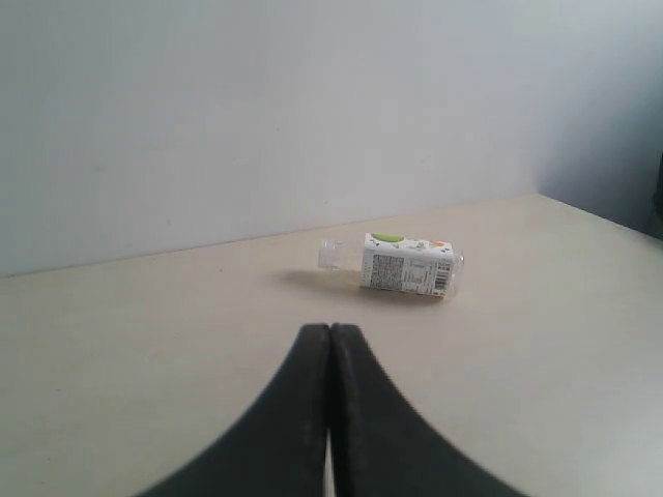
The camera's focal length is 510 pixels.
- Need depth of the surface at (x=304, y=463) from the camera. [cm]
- 6.5 cm
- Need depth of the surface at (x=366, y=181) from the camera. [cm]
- 83.6 cm
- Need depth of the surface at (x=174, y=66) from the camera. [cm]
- 61.0 cm
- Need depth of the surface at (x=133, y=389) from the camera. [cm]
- 44.9 cm
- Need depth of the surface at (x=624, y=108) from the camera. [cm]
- 112.6 cm
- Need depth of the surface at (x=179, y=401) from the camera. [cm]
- 44.1 cm
